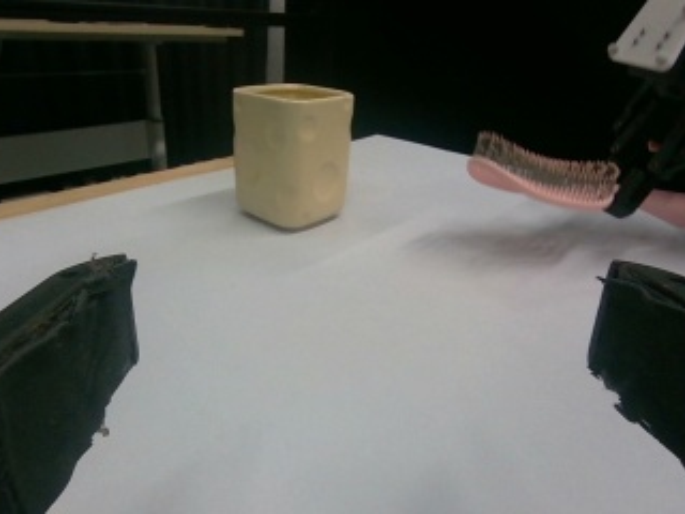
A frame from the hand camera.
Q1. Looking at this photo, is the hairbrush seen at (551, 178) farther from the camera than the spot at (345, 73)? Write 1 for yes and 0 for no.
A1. 0

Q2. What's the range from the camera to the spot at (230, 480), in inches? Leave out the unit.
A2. 7.2

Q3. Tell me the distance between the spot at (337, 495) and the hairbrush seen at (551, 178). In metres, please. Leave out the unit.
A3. 0.286

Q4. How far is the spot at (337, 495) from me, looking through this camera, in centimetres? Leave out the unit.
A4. 18.2

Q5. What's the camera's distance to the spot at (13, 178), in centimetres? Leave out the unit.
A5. 151.3

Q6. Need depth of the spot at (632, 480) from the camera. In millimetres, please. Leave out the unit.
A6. 202

